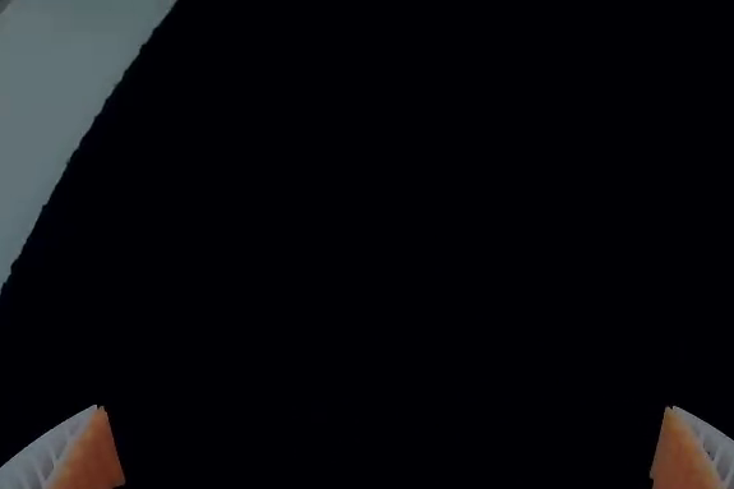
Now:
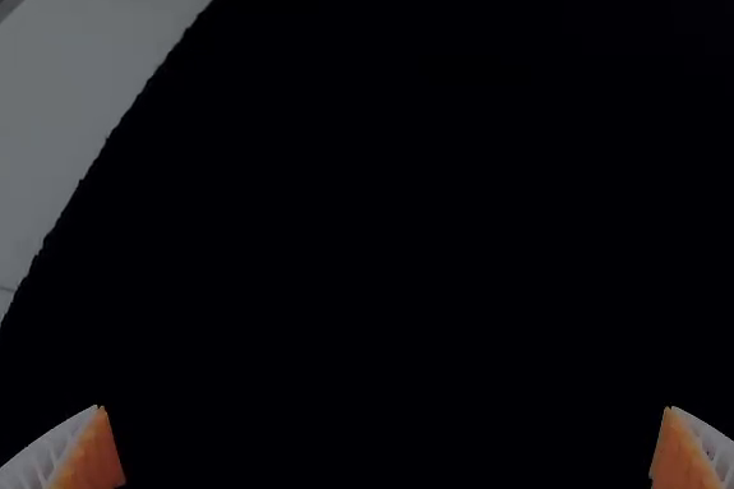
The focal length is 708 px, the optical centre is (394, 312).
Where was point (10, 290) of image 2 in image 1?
out of view
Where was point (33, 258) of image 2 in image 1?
[3, 285]
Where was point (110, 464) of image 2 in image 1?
on the gripper
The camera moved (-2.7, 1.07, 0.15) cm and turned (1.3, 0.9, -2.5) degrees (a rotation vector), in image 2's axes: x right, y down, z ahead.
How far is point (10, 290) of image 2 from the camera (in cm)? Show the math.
In image 1: out of view, so can't triangulate
Depth by eye ~ 30.5 cm
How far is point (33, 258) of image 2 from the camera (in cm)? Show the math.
In image 1: (3, 285)
Lens distortion: too large to triangulate
Depth by eye ~ 30.3 cm
